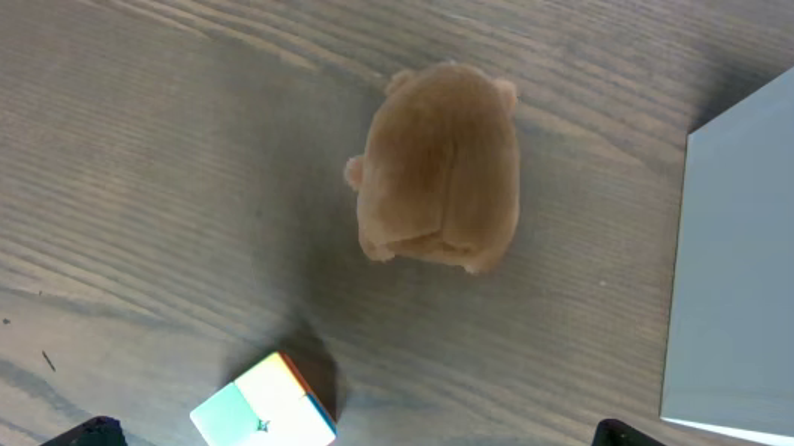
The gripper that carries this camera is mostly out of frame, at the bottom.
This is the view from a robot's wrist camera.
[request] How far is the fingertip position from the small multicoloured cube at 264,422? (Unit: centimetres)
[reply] Approx. 13.9 cm.
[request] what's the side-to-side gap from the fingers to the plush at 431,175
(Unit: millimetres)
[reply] Right by 38 mm.
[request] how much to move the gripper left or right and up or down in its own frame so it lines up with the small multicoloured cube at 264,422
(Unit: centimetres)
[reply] Left by 3.9 cm / down by 8.8 cm.
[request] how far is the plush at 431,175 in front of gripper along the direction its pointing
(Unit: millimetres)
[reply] Approx. 153 mm.
